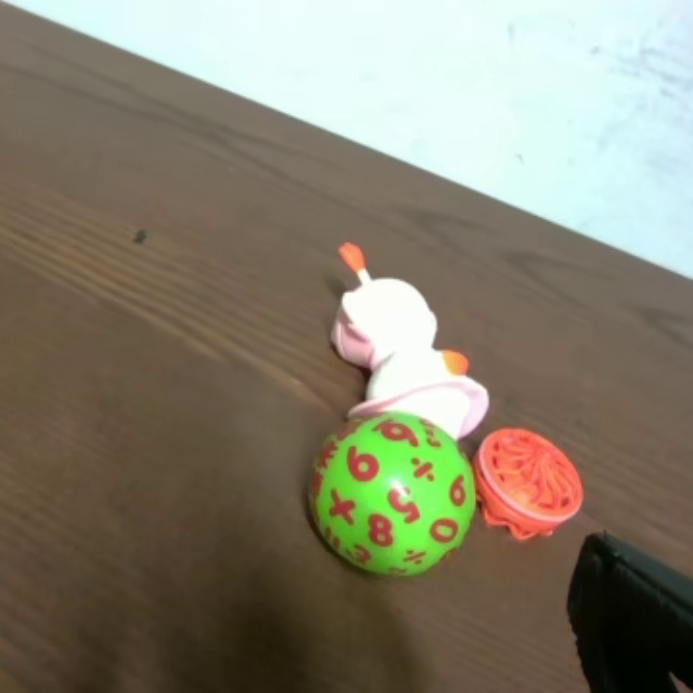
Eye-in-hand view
1. Align with the pink-and-white duck-like toy located at 420,385: left or right?
Right for the pink-and-white duck-like toy located at 420,385.
2. Align with the green ball located at 389,493: left or right?
Right for the green ball located at 389,493.
3. Align with the orange disc located at 526,478: left or right?
Right for the orange disc located at 526,478.
